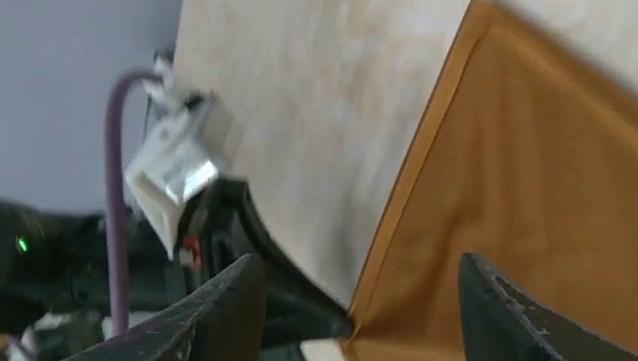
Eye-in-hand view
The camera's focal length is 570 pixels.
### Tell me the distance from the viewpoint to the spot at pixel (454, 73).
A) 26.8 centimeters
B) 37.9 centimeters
A)

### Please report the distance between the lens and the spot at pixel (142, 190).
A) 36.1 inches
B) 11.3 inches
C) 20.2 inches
B)

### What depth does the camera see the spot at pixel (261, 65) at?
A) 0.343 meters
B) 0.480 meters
B)

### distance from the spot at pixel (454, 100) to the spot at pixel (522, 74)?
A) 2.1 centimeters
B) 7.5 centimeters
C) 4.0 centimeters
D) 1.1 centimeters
C)

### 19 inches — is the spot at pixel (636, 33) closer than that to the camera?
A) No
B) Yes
B)

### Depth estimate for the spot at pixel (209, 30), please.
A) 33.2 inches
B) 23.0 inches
B)

